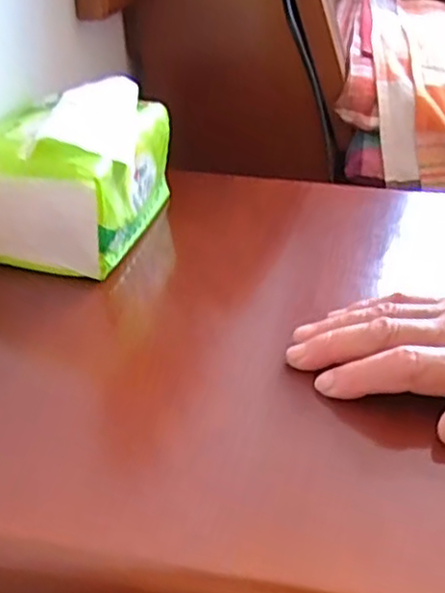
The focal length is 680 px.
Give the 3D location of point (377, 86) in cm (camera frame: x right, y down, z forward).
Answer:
(14.8, -20.0, 66.4)

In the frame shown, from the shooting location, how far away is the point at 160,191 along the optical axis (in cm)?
51.7

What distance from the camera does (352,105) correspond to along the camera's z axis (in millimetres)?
652

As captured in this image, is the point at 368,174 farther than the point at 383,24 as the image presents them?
No

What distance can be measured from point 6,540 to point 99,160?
8.91 inches

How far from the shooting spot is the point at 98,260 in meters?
0.415

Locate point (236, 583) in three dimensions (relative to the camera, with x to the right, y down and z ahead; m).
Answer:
(0.006, 0.111, 0.254)

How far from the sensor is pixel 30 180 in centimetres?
39.7

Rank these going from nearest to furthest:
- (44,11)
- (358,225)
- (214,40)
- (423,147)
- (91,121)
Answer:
(91,121), (358,225), (44,11), (423,147), (214,40)

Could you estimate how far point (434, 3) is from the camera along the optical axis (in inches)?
41.24

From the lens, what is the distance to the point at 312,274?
1.474ft

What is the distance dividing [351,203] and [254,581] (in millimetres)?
335

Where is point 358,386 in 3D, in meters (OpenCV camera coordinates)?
(0.067, 0.044, 0.328)

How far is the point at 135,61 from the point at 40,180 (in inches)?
13.70

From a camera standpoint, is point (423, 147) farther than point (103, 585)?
Yes

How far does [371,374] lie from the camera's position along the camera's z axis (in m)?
0.325

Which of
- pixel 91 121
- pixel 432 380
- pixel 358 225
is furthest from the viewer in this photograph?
pixel 358 225

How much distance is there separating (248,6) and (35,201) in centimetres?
42.9

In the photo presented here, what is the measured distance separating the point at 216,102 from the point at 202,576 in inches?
27.45

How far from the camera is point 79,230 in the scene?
0.407 metres

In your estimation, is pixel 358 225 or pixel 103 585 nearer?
pixel 103 585

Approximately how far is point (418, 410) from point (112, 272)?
0.209 meters

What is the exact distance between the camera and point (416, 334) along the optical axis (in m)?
0.336
